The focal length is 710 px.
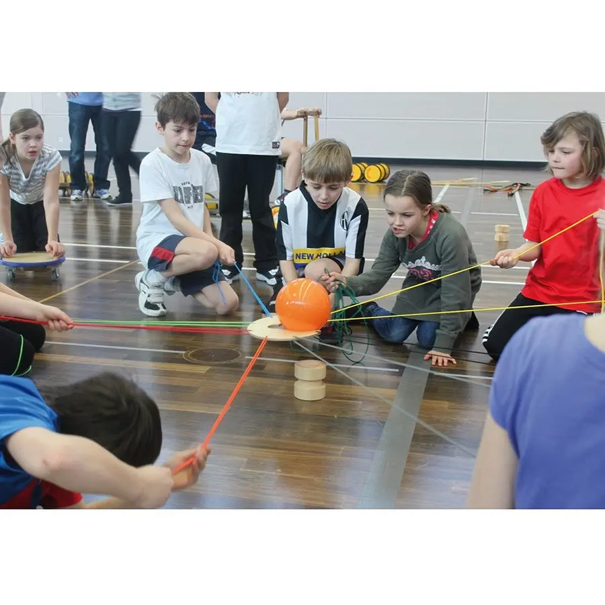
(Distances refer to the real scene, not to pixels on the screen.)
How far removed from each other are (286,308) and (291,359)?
0.94ft

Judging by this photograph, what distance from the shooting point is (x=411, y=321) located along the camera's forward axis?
326 cm

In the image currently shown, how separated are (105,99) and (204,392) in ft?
17.5

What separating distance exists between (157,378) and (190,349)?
35cm

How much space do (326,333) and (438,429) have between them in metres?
1.03

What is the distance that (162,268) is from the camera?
12.0 ft

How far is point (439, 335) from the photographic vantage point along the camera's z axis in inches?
120

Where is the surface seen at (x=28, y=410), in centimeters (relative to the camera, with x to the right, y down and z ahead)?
(-53, 21, 137)

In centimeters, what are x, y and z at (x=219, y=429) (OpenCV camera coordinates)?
(-28, 43, 239)

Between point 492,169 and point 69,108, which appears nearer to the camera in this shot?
point 69,108

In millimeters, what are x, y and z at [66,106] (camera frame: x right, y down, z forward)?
(-3836, -3181, 11508)

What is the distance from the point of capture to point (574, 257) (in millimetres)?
2947

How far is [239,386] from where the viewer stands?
265 cm

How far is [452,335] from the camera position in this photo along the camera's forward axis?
3.03m

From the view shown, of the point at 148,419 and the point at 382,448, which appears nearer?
the point at 148,419

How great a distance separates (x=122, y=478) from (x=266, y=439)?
3.36 ft

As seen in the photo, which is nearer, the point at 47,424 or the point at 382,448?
the point at 47,424

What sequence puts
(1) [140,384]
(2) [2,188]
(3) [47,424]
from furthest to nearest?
(2) [2,188]
(1) [140,384]
(3) [47,424]

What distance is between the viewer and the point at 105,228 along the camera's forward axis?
6000 millimetres

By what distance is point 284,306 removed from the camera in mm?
2852

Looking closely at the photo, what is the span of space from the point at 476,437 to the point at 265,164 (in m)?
2.46

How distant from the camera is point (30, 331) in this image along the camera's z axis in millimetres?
3023

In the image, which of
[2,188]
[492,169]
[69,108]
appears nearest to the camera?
[2,188]
